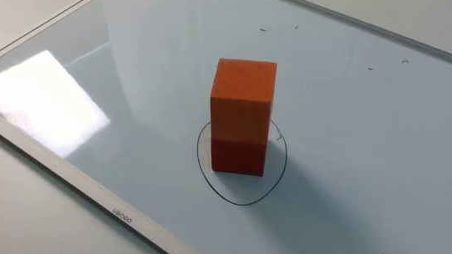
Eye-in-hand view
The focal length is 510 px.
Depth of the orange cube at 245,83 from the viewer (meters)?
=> 0.417 m.
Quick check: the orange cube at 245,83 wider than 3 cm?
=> Yep.
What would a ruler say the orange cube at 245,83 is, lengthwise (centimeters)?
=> 10.6 cm.
